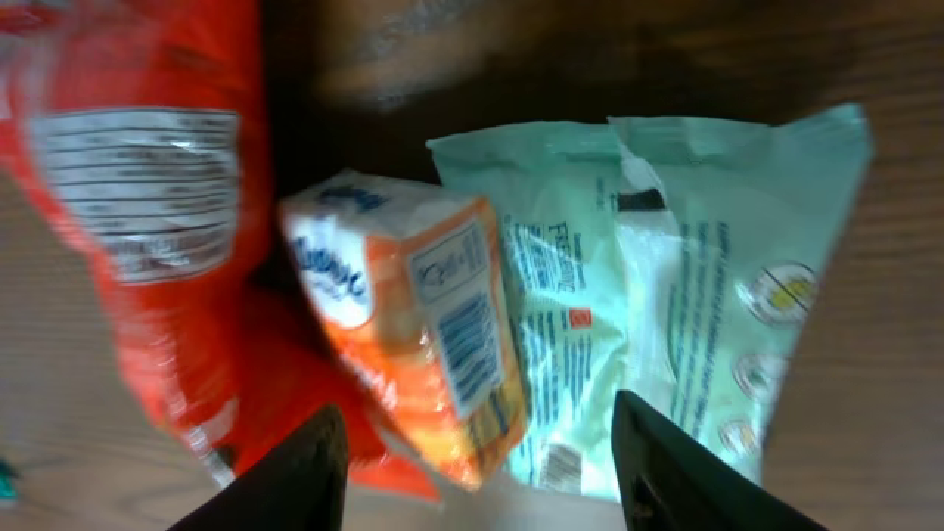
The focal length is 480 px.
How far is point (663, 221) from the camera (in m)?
0.093
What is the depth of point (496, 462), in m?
0.122
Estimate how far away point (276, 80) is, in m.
0.121
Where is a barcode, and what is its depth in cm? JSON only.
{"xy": [562, 472], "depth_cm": 14.1}
